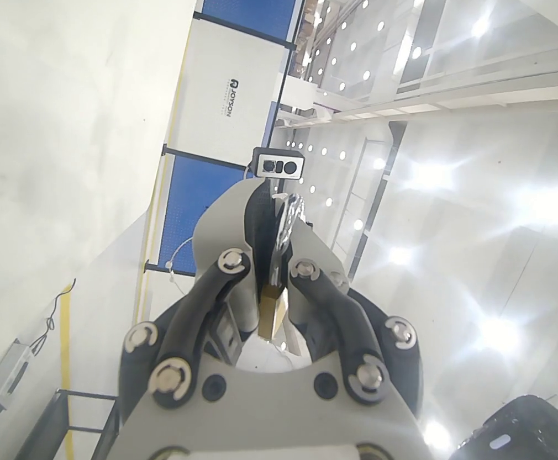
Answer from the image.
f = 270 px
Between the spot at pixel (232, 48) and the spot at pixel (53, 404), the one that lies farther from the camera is the spot at pixel (232, 48).
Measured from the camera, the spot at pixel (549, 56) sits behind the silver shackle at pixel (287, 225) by 2.9 m.
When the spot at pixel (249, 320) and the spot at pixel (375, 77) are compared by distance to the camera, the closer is the spot at pixel (249, 320).
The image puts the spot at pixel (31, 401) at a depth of 1.4 m.
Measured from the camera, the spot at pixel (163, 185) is 3.0 m away.
